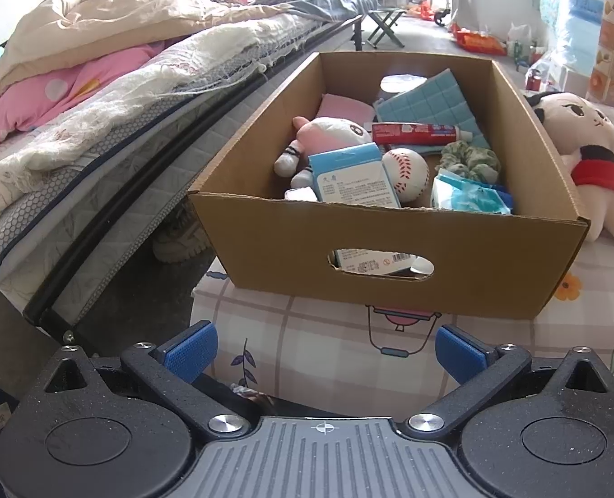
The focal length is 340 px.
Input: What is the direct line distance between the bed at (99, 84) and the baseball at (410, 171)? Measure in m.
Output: 0.573 m.
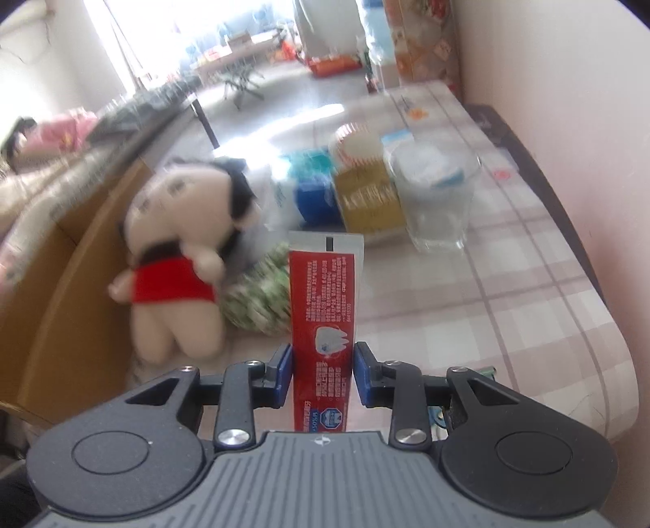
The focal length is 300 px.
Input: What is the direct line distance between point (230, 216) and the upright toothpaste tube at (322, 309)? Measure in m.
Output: 0.183 m.
